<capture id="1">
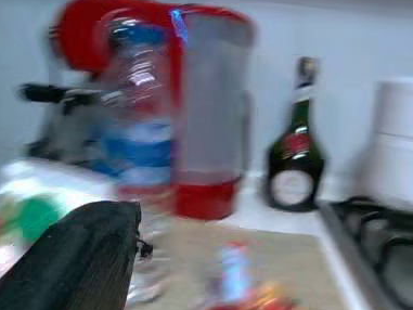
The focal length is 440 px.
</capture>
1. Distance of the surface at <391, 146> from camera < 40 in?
Yep
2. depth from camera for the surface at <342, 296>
14.4 in
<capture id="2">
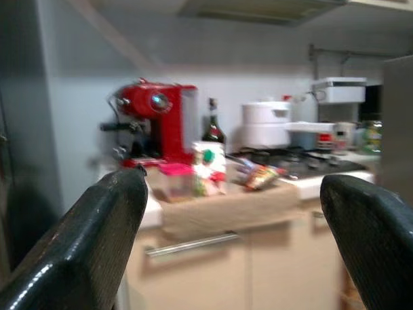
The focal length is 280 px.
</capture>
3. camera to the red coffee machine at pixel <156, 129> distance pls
35.5 in
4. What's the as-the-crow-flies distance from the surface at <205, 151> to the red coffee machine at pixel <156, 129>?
13.7 in
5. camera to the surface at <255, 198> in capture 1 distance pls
26.5 in
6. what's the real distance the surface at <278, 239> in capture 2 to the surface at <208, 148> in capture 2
11.7 in
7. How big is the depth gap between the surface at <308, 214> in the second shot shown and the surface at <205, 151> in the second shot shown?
4.1 in
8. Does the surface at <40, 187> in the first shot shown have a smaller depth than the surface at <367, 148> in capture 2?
Yep
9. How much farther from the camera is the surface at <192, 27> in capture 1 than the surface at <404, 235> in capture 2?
16.1 in
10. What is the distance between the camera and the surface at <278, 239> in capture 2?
26.9 in
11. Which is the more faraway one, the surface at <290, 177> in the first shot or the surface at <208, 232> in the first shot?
The surface at <290, 177> in the first shot
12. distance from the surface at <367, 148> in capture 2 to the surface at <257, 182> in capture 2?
26.4 in
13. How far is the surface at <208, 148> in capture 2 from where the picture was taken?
23.8 in
